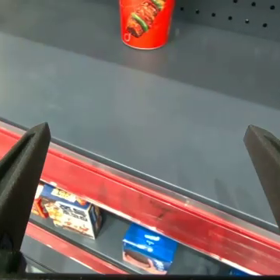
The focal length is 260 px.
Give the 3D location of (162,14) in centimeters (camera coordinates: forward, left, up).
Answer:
(31.5, -2.7, 15.6)

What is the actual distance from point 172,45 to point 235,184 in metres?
0.22

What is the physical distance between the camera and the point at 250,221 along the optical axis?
20.1cm

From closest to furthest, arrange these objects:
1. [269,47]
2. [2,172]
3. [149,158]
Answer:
[2,172]
[149,158]
[269,47]

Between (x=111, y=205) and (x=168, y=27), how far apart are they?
244 mm

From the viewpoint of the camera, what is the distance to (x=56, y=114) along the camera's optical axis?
0.26 meters

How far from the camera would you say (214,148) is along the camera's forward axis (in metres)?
0.24

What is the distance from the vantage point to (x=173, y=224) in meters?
0.22

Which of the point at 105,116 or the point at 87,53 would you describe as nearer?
the point at 105,116

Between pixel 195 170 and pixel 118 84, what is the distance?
13.3 cm

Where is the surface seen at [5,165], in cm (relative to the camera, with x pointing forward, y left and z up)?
(9.0, 4.9, -0.9)

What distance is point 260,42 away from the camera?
371mm

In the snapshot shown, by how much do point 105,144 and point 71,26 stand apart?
0.22 metres

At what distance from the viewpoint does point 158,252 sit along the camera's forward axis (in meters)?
0.40

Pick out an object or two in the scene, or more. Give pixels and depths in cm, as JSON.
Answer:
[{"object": "can", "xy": [146, 22], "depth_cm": 31.8}]

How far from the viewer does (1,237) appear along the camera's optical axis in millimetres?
73

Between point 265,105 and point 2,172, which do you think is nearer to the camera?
point 2,172

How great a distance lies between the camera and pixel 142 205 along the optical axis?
0.22m
